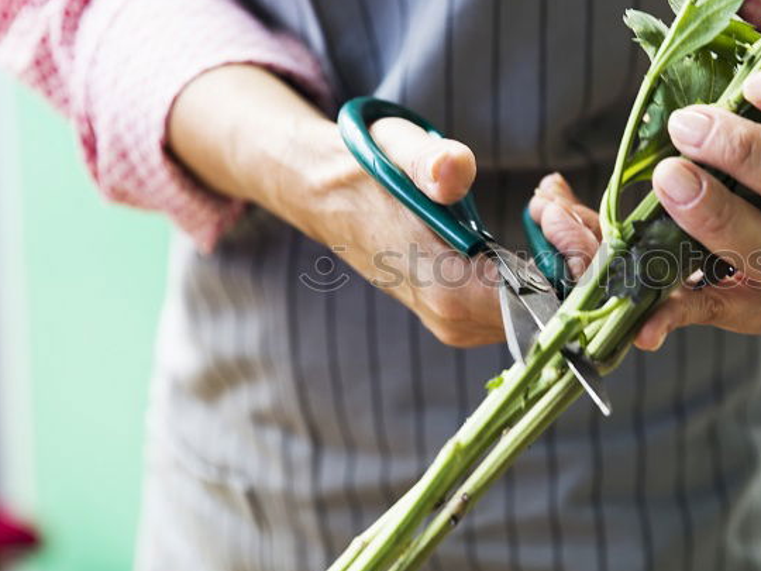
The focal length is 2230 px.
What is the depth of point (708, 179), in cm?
82.1
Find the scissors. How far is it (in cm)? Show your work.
Position in the image: (474, 240)
Edges: (347, 105), (612, 409)
Size in pixels = √((612 - 347)² + (409 - 105)²) = 403 px
Actual size ≈ 16.0 cm
Depth = focal length × actual size / size in pixels = 2230 × 16.0 / 403 = 88.5 cm
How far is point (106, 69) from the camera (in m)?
1.066
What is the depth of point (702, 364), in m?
1.095
